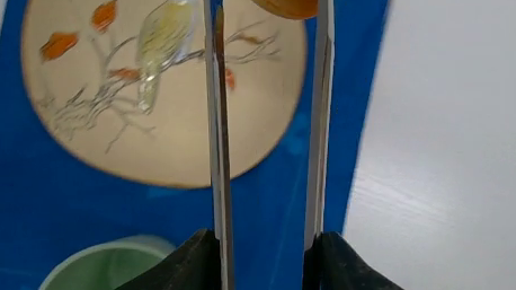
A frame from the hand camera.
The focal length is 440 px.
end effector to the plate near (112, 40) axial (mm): 213
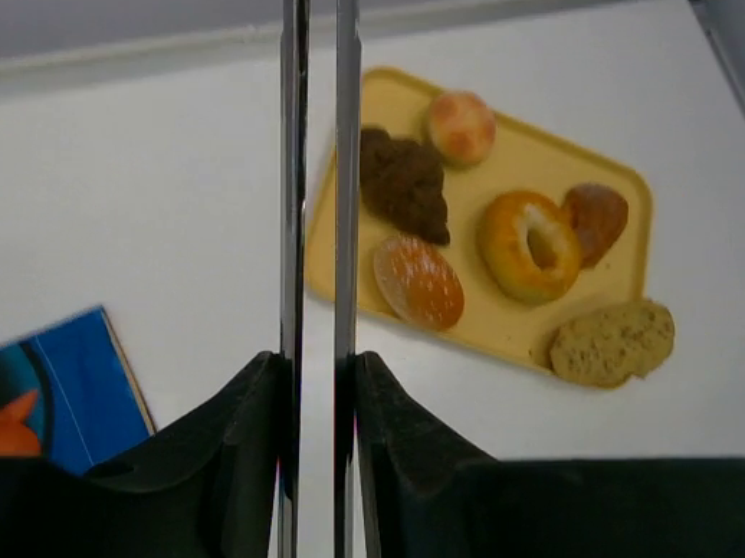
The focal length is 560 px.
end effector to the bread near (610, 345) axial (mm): 175
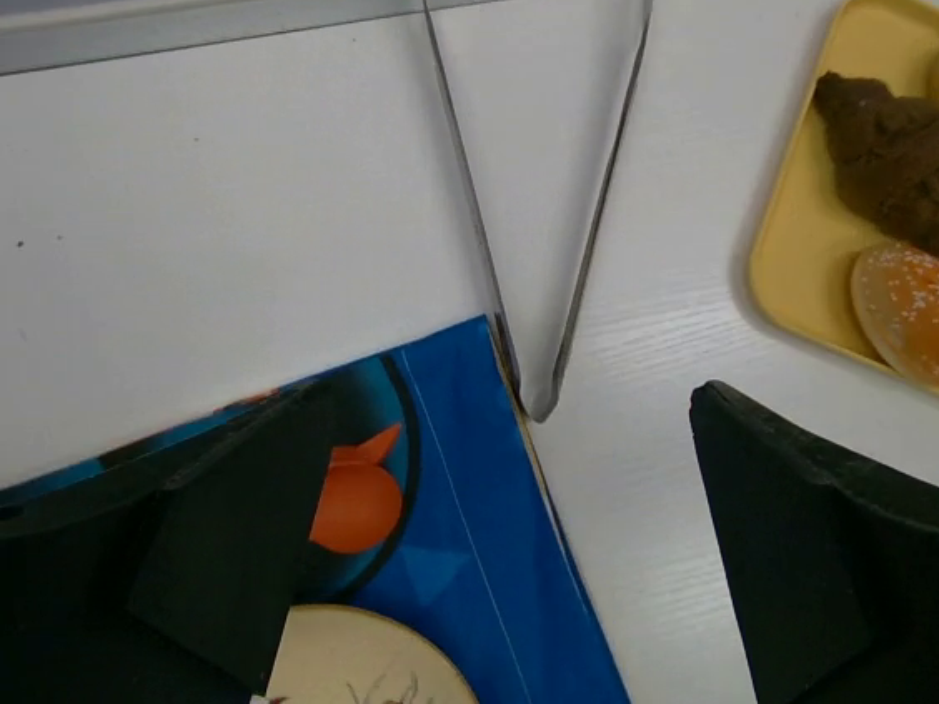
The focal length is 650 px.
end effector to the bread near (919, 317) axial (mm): 122
